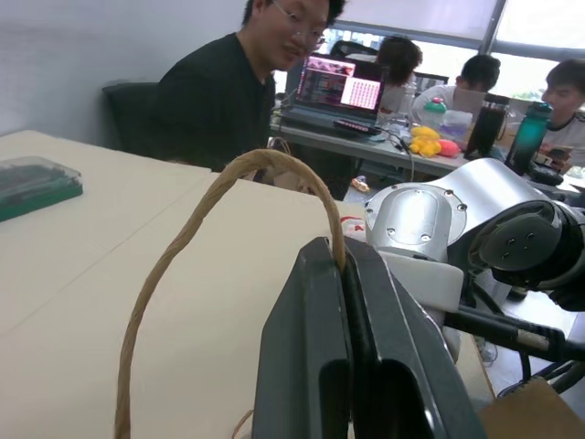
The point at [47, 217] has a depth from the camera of 48 cm.
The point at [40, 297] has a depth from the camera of 35 cm.
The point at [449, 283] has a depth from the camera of 17 cm.
